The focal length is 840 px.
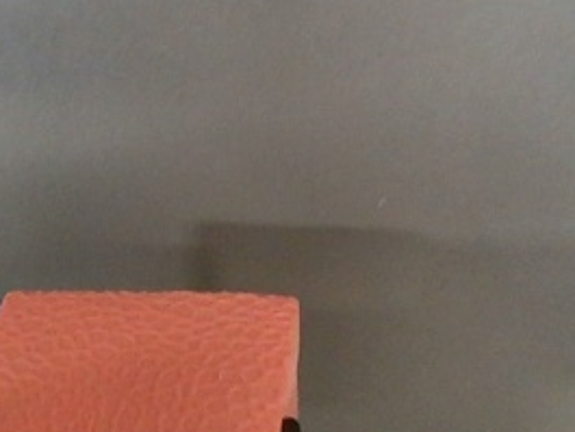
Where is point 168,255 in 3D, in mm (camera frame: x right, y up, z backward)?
(-32, -10, -220)

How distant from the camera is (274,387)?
0.458ft

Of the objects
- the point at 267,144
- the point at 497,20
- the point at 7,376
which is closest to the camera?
the point at 7,376

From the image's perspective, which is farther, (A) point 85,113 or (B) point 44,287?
(B) point 44,287

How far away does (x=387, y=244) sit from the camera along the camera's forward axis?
21.1 cm

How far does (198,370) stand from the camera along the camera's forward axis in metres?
0.141

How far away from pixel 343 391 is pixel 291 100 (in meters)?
0.080

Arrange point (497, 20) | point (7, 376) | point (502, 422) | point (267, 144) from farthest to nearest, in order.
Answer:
point (502, 422)
point (267, 144)
point (497, 20)
point (7, 376)

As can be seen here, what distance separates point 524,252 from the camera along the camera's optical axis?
206 mm

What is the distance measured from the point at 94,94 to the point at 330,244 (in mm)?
70

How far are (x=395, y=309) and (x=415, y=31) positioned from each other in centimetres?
7.0

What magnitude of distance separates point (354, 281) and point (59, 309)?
0.089m

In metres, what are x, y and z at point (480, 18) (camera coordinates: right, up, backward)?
(0.042, 0.043, -0.186)

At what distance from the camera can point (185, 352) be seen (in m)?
0.143

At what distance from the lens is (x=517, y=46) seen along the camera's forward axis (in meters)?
0.187

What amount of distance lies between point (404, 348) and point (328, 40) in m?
0.082

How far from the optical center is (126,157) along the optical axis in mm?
211

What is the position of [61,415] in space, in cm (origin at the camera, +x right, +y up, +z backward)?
(-3.6, -3.2, -13.3)

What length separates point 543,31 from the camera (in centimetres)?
18.5

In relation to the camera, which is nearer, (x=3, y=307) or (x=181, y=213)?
(x=3, y=307)

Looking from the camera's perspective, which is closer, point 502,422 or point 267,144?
point 267,144

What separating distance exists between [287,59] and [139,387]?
90 mm

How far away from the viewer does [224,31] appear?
0.195 metres
